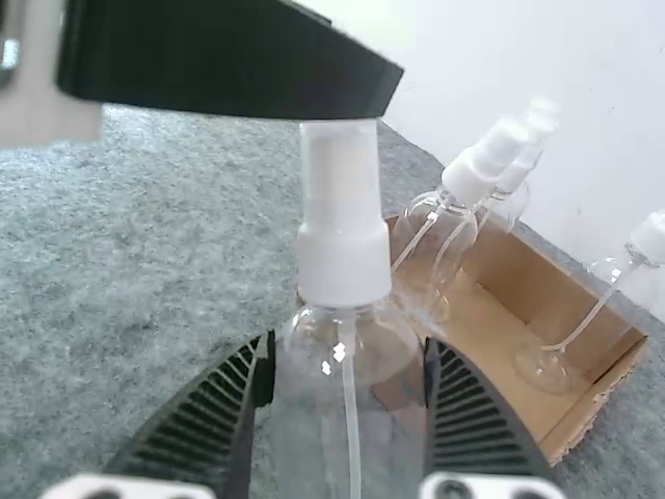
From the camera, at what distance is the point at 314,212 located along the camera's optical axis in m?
0.110

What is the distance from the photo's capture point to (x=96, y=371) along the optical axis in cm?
21.4

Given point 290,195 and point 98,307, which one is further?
point 290,195

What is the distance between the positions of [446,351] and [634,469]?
223mm

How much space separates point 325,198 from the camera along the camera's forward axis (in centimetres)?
11.1

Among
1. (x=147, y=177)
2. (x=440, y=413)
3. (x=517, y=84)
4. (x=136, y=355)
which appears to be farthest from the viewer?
(x=517, y=84)

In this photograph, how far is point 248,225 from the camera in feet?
1.064

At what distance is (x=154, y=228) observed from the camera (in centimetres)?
29.3

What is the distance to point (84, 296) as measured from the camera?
0.241 meters

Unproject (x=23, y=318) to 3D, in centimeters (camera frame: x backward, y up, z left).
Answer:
(-22.2, -3.2, 15.1)

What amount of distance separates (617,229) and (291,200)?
30.9cm

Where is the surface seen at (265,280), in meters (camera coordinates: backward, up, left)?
(-0.289, -0.018, 0.047)

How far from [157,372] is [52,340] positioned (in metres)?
0.050

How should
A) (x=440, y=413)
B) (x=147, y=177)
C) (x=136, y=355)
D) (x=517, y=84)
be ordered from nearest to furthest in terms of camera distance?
(x=440, y=413) → (x=136, y=355) → (x=147, y=177) → (x=517, y=84)

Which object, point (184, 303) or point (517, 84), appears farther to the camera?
point (517, 84)

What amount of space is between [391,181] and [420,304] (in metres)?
0.194

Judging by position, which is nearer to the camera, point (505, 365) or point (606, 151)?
point (505, 365)

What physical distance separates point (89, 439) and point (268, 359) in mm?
119

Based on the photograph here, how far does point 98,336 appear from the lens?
22.7 centimetres

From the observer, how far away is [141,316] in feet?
0.795

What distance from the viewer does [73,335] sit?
22.4cm

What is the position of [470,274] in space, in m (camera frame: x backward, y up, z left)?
(-0.368, -0.019, -0.101)

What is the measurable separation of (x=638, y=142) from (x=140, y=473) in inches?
18.21
